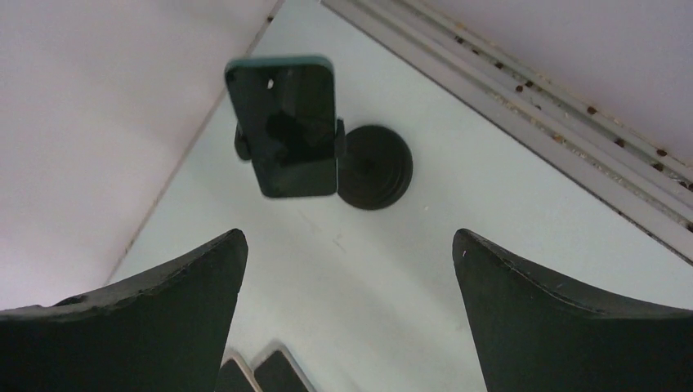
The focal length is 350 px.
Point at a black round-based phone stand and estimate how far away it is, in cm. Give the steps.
Location: (376, 165)
Opposite edges: (371, 210), (380, 125)
Span in pixels = √((380 - 371)² + (210 - 125)²) = 85 px
Real span ≈ 11.1 cm
Distance from the camera = focal length × real span / span in pixels = 350 × 11.1 / 85 = 45.7 cm
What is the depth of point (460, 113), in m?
0.428
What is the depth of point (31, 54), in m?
0.369
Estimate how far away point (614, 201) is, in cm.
37.2
